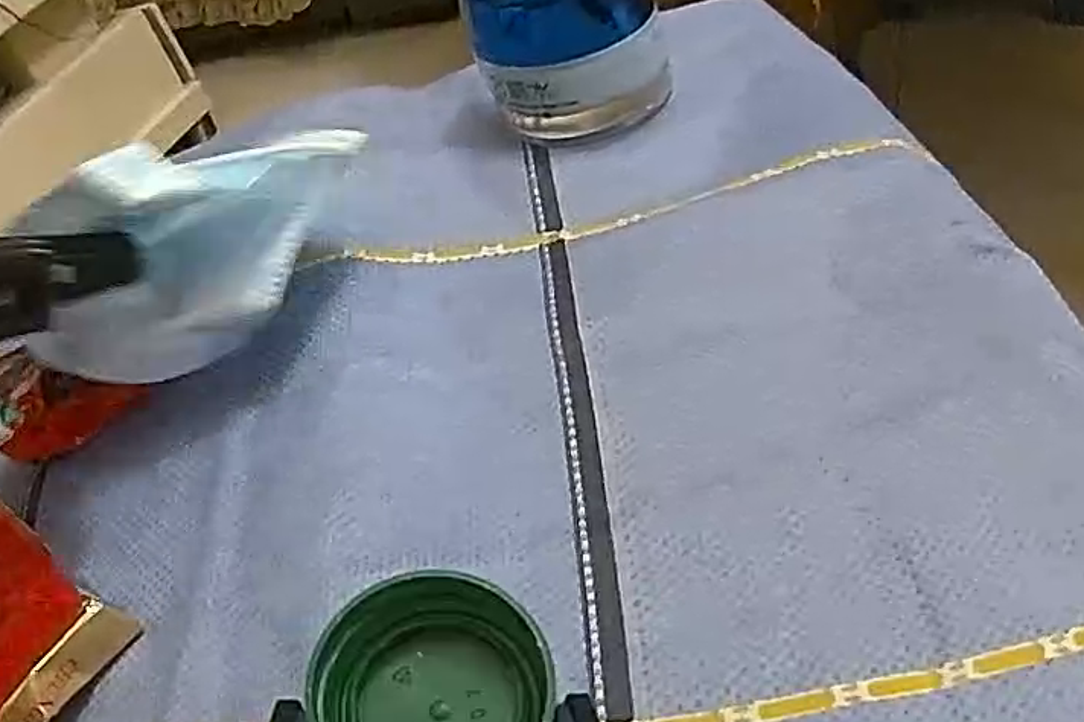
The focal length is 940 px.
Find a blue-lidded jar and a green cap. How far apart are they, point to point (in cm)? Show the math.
Blue-lidded jar: pixel (556, 5), depth ~ 26.2 cm
Green cap: pixel (430, 678), depth ~ 12.3 cm
Offset across the image ~ 18.0 cm
Depth offset = 26.2 - 12.3 = 13.9 cm
Distance = sqrt(offset across the image**2 + depth offset**2) = sqrt(18.0**2 + 13.9**2) = 22.7 cm
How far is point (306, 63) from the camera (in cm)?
161.7
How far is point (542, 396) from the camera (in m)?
0.23
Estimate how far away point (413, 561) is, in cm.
20.7
